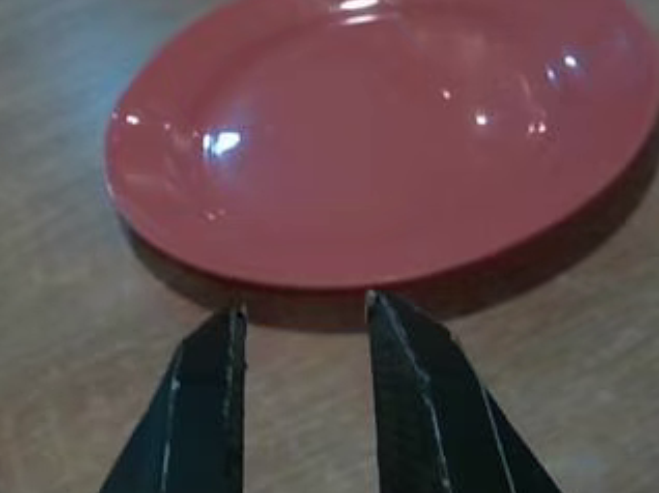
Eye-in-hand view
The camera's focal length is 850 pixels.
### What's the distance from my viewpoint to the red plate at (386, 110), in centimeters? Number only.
35.2

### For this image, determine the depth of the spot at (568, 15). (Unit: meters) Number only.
0.355

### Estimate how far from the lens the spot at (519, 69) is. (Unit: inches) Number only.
13.7

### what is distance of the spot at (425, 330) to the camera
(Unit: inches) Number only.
3.8

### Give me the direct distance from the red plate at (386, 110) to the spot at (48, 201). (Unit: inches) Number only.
5.8

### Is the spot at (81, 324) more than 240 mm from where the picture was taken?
Yes.

